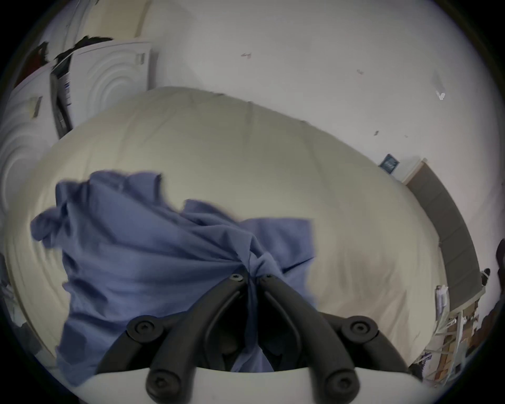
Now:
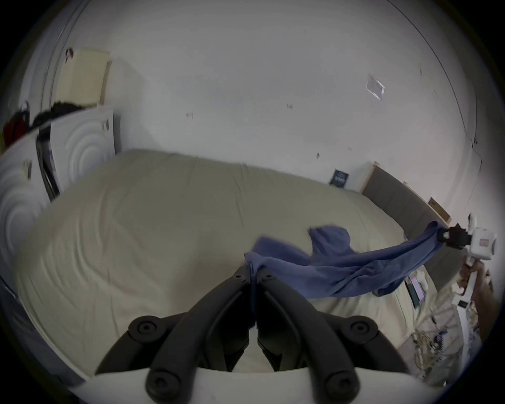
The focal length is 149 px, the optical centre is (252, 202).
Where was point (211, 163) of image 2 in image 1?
[268, 110]
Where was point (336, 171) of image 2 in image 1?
[388, 156]
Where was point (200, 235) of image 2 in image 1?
[281, 186]
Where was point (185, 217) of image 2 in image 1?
[254, 158]
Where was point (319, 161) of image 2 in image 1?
[375, 139]
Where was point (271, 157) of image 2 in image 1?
[330, 121]
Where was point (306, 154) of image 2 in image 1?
[366, 128]
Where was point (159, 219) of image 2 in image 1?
[216, 154]
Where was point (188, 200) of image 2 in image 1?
[254, 139]
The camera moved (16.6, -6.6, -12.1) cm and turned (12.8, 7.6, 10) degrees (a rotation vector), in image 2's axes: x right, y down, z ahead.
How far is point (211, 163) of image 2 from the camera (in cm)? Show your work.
In image 1: (268, 110)
Lens distortion: too large to triangulate
Depth ≈ 86.4 cm
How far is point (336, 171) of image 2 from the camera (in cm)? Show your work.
In image 1: (388, 156)
Lens distortion: too large to triangulate
Depth ≈ 115.1 cm
